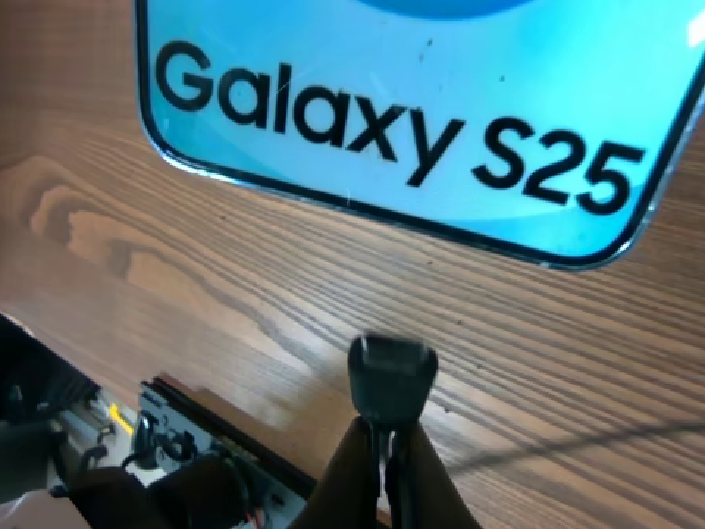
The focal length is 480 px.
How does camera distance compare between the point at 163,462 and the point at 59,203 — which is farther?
the point at 59,203

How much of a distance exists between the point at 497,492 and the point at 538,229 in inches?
11.65

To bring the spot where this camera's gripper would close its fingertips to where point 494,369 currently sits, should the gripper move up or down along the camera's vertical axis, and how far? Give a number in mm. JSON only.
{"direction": "down", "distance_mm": 32}

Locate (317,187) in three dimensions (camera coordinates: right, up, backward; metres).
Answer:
(-0.004, 0.010, -0.064)

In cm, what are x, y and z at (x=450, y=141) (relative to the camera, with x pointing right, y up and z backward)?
(1.2, 1.5, -5.7)

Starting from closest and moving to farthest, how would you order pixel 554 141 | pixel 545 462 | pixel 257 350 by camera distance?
pixel 554 141
pixel 545 462
pixel 257 350

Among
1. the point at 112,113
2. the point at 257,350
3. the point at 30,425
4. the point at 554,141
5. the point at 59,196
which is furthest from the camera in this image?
the point at 30,425

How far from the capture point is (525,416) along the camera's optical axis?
0.940ft

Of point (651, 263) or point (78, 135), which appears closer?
point (651, 263)

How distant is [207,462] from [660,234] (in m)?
0.369

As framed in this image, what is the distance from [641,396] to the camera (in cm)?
24.8

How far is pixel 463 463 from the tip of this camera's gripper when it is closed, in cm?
25.0

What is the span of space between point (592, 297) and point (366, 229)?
0.156m

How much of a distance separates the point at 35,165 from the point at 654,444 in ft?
2.302

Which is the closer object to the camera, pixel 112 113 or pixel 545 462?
pixel 545 462

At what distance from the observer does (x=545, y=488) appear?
28.3 cm

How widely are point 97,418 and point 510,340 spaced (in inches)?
89.16

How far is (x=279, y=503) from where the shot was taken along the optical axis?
1.233 feet

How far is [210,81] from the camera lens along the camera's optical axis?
0.064 meters

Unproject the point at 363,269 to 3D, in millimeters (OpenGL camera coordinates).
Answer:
(9, -4, -346)

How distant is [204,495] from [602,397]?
0.293 m

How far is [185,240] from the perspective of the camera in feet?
1.505

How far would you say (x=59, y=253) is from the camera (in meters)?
0.602

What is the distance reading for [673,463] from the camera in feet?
0.791

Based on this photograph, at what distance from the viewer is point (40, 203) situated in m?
0.617

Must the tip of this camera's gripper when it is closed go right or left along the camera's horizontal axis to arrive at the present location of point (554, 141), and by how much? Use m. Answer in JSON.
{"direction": "right", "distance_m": 0.017}

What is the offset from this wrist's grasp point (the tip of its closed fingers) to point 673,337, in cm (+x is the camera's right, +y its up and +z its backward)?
(16.1, -0.4, -14.2)
